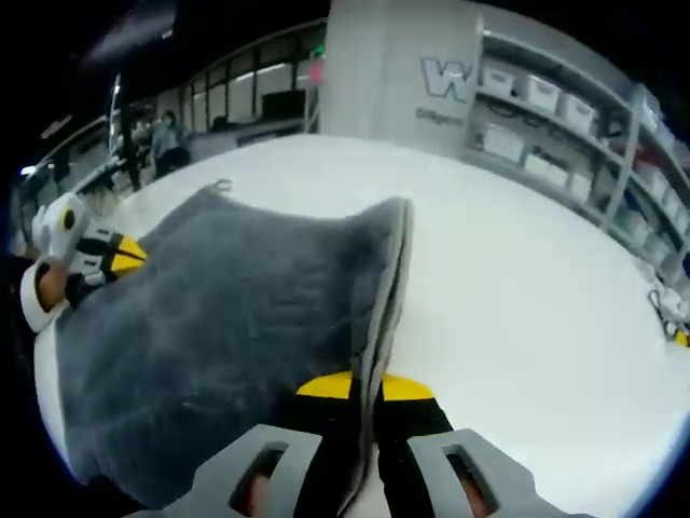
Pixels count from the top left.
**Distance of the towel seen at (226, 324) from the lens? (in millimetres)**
About 138 millimetres.

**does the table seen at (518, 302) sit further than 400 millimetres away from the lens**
Nope.

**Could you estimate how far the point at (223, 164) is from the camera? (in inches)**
About 21.8 inches.

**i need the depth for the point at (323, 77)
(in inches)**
About 76.0 inches.

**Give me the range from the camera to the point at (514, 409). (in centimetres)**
About 11.1 centimetres.

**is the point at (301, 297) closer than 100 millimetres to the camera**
Nope.

